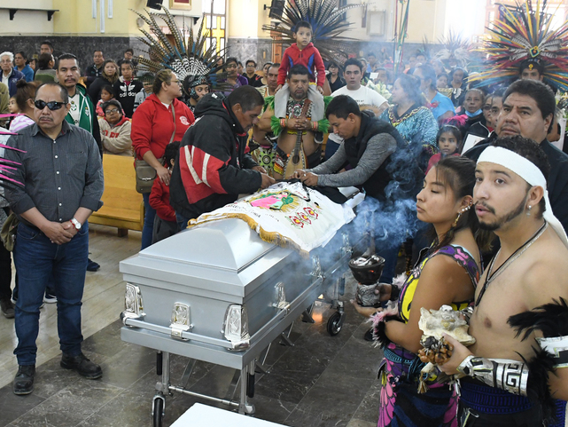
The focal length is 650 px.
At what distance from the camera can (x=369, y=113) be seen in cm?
498

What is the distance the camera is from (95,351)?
4.46 meters

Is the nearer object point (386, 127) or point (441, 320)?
point (441, 320)

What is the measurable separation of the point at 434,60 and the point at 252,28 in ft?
32.6

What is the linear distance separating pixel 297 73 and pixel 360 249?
1.59 meters

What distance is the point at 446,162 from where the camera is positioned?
2488mm

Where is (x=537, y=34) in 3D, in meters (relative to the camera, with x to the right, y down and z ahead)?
(1.89, -1.34, 5.02)

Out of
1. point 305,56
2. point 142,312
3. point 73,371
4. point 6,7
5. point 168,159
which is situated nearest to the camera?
point 142,312

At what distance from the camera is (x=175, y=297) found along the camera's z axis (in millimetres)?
3412

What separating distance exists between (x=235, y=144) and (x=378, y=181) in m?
1.30

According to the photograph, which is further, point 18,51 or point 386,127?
point 18,51

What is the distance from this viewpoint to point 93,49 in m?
13.9

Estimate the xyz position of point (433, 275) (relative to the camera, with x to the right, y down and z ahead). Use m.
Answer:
(0.52, 0.22, 2.33)

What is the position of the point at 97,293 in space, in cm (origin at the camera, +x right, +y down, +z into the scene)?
(-160, 69, 548)

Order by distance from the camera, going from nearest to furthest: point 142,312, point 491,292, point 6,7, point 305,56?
1. point 491,292
2. point 142,312
3. point 305,56
4. point 6,7

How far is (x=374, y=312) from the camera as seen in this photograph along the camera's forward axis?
2741mm

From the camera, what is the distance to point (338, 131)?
479 cm

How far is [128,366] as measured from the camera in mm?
4295

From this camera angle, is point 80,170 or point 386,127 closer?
point 80,170

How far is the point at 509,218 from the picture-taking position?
81.9 inches

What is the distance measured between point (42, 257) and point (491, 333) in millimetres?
2768

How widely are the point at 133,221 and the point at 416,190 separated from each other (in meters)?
3.04

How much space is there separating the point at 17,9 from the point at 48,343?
1044 cm
